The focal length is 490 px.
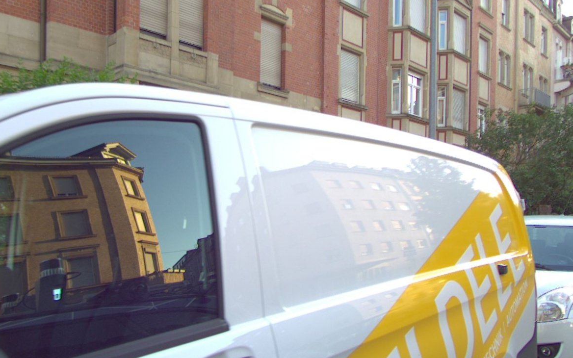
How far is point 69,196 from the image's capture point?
1041 millimetres

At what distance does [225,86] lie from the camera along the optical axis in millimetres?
1518

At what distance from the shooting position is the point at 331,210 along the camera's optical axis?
2.00 metres

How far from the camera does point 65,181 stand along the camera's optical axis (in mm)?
1080

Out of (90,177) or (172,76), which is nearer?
(90,177)

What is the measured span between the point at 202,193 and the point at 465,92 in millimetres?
26882

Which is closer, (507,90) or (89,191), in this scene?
(89,191)

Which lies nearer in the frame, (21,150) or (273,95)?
(21,150)

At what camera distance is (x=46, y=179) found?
1018 mm

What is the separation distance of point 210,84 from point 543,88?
3641cm

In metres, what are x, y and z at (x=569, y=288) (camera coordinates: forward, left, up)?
(4.70, -2.46, -0.94)

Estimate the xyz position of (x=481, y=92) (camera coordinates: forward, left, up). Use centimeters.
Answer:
(2875, -1037, 441)

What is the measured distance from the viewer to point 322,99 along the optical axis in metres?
1.71

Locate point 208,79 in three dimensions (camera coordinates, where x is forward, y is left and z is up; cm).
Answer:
(140, 22, 27)

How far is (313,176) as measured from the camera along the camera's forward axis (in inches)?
68.5

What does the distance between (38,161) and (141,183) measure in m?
0.31

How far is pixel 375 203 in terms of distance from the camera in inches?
75.7

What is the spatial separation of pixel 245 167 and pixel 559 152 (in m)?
17.1

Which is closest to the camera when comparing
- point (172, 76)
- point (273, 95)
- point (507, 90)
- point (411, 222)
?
point (172, 76)

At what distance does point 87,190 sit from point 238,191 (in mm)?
446

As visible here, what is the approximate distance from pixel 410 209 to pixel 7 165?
1419 mm

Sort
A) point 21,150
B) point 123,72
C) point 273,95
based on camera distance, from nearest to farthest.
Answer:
1. point 21,150
2. point 123,72
3. point 273,95

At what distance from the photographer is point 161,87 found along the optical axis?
1475 mm
